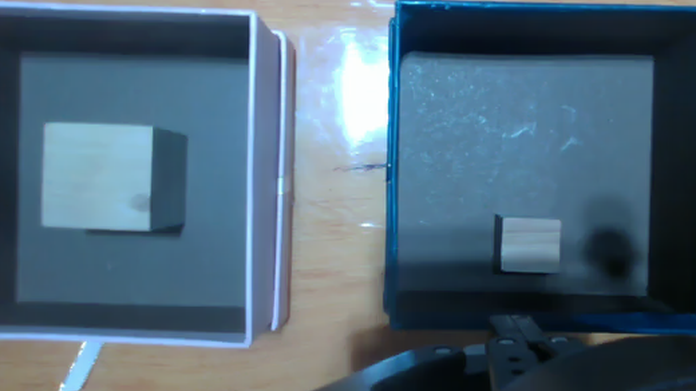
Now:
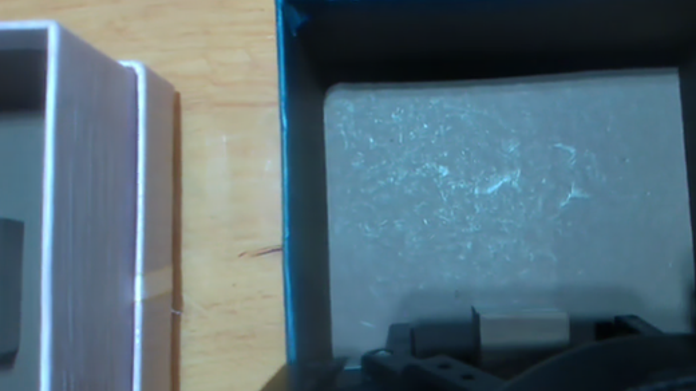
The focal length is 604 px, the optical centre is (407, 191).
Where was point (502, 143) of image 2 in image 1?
[525, 103]
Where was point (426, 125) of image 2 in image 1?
[472, 86]
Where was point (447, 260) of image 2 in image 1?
[480, 182]
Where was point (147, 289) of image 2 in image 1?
[283, 188]
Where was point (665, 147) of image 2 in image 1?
[638, 113]
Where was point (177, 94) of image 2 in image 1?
[294, 51]
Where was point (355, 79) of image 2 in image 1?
[423, 49]
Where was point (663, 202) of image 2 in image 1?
[632, 151]
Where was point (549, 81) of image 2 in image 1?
[561, 59]
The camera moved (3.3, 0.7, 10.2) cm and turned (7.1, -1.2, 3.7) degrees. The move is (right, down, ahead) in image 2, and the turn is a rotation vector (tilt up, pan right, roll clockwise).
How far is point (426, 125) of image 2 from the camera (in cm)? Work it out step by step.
Match in image 1: (472, 86)
Lens distortion: small
Without the rotation = (472, 86) rotated by (-7.1, 1.2, -3.7) degrees = (479, 157)
Parallax in x = 479 - 426 = 53 px
Pixels from centre = 479 - 407 = 72 px
Depth = (focal length × move right - pixels from centre × move ahead) / parallax = (604 × 3.3 - 72 × 10.2) / 53 = (1993.2 - 734.4) / 53 = 1258.8 / 53 = 23.8 cm
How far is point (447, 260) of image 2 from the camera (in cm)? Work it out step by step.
Match in image 1: (480, 182)
Lens distortion: small
Without the rotation = (480, 182) rotated by (-7.1, 1.2, -3.7) degrees = (495, 252)
Parallax in x = 495 - 447 = 48 px
Pixels from centre = 495 - 407 = 88 px
Depth = (focal length × move right - pixels from centre × move ahead) / parallax = (604 × 3.3 - 88 × 10.2) / 48 = (1993.2 - 897.6) / 48 = 1095.6 / 48 = 22.8 cm
